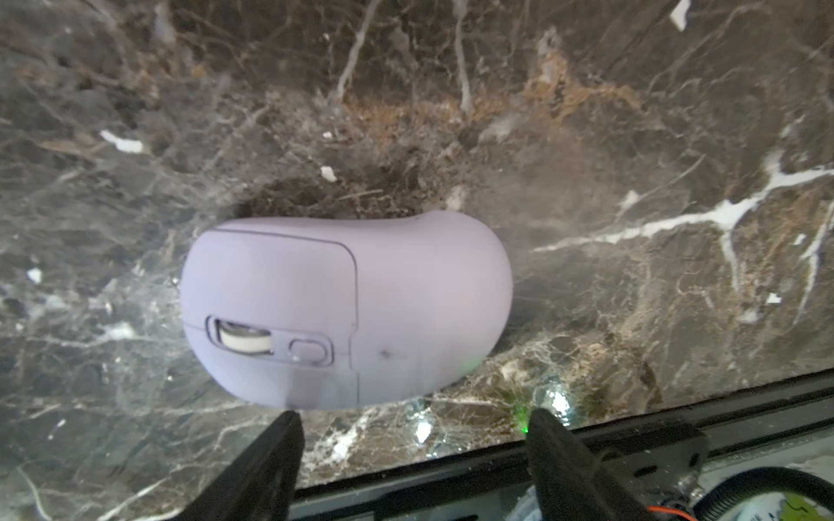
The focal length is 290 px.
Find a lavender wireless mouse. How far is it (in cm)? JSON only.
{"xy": [334, 313], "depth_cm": 7.7}
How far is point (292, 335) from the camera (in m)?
0.078
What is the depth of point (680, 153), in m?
0.122
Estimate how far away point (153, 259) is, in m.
0.096
